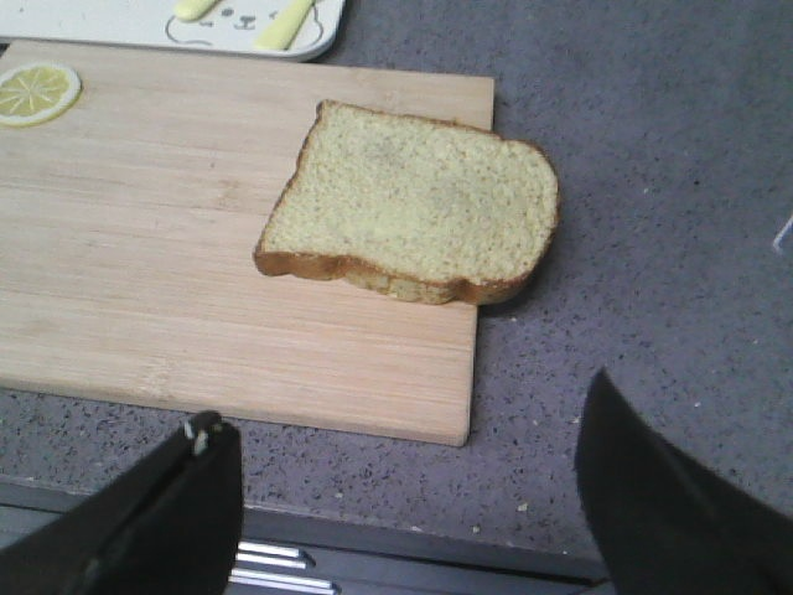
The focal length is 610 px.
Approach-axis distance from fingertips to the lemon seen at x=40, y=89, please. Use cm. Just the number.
30.4
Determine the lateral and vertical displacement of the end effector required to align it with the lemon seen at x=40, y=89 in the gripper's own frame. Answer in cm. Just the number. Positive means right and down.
(-22.6, -4.9)
